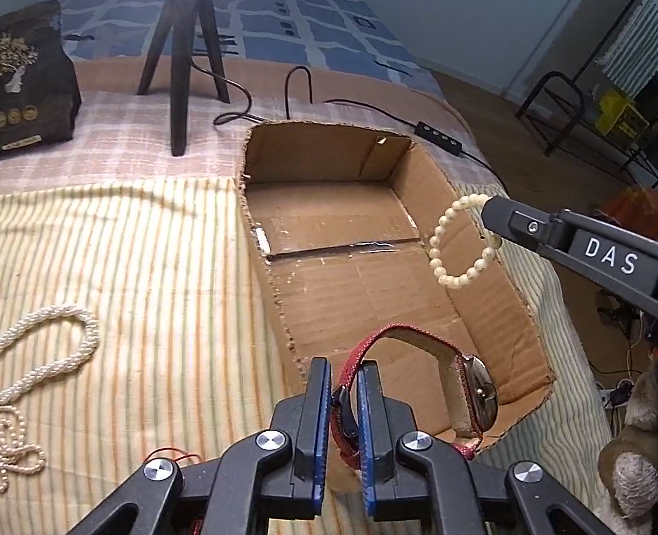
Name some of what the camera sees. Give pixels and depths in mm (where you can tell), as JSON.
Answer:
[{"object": "open cardboard box", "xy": [340, 284], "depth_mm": 275}, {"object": "thin pearl strand", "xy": [3, 445]}, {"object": "switch", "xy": [437, 134], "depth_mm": 455}, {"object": "bracelet", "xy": [451, 243]}, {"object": "thick pearl rope necklace", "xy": [29, 342]}, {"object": "tripod", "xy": [182, 55], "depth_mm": 267}]

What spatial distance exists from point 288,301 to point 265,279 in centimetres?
6.1

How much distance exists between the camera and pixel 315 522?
0.177 metres

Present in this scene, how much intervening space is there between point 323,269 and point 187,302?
0.104 meters

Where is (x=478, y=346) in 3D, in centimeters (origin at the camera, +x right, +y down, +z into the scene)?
(12.4, 6.5, 27.6)

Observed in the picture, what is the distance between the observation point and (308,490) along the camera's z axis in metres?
0.063

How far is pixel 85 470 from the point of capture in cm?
15.1

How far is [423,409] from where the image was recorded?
233 mm

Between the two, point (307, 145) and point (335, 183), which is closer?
point (307, 145)

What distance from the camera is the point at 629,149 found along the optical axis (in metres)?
1.710

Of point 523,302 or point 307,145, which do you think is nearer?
point 523,302

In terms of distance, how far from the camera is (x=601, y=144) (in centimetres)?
197.1

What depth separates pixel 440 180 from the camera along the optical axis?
0.304 meters

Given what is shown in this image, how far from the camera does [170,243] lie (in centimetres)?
25.4

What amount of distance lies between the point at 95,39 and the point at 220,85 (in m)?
0.314

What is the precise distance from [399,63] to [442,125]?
261mm

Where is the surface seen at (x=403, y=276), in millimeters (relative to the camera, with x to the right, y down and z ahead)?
(62, 7, 299)

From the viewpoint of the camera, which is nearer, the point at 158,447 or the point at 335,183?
the point at 158,447
